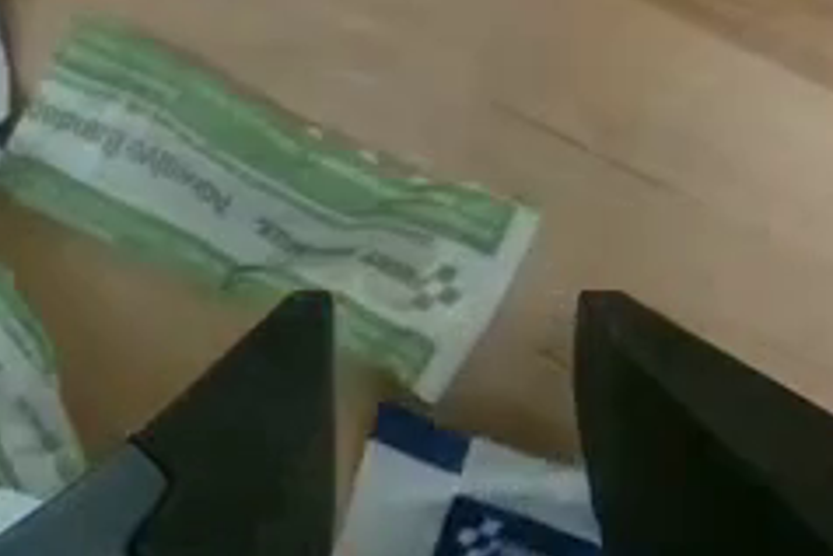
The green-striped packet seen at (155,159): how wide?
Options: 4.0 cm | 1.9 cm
1.9 cm
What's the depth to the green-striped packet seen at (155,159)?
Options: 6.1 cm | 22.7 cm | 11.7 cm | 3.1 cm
11.7 cm
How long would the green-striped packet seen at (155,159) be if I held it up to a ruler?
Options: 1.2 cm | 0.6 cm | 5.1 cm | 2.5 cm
5.1 cm
